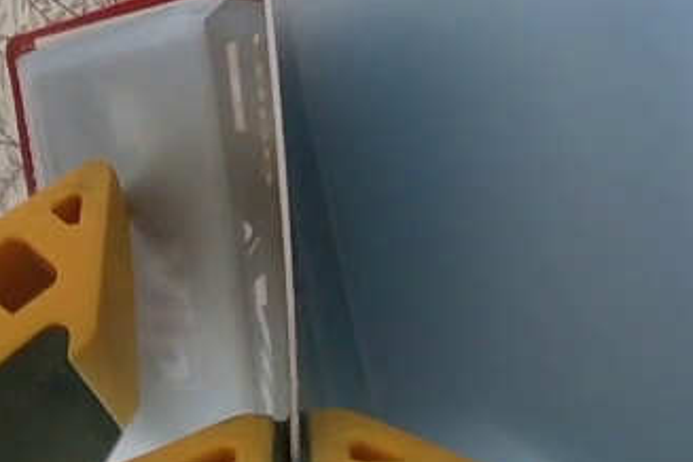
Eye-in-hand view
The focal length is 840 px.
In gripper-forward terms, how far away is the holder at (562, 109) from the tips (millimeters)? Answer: Approx. 15 millimeters.
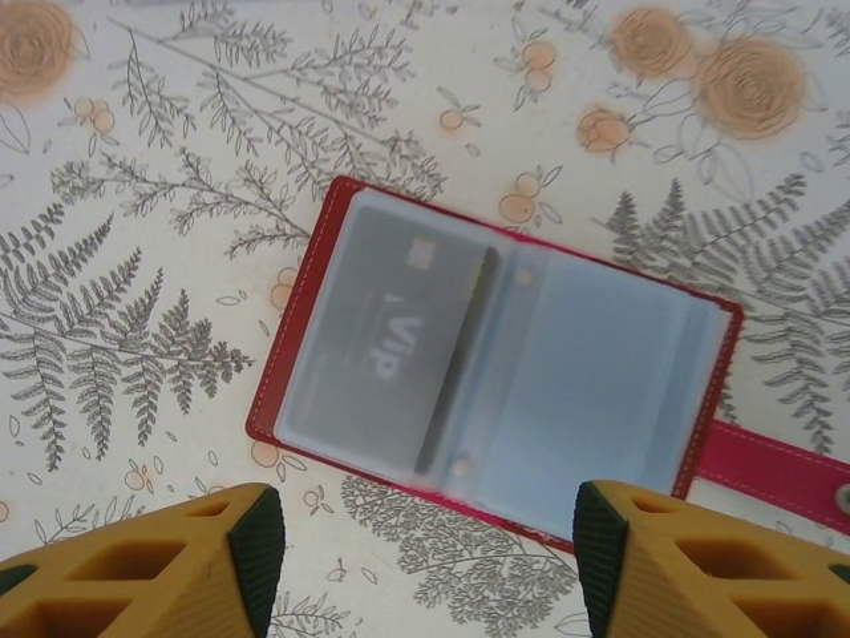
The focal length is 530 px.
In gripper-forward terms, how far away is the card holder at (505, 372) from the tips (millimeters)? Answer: Approx. 91 millimeters.
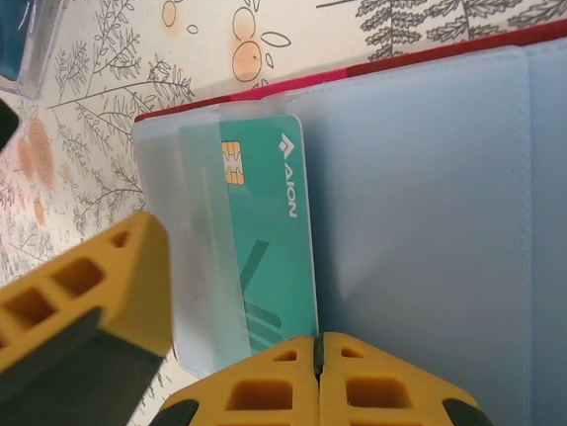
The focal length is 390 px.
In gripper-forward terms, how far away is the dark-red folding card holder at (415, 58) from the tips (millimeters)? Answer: Approx. 15 millimeters.
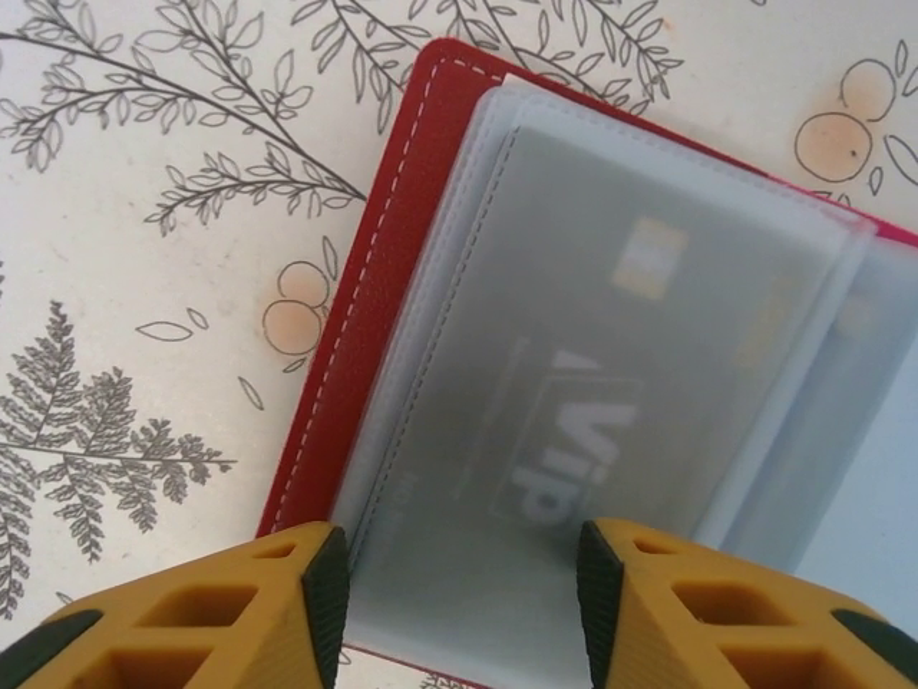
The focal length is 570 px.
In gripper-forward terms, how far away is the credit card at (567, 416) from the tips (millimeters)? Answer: Approx. 6 millimeters.
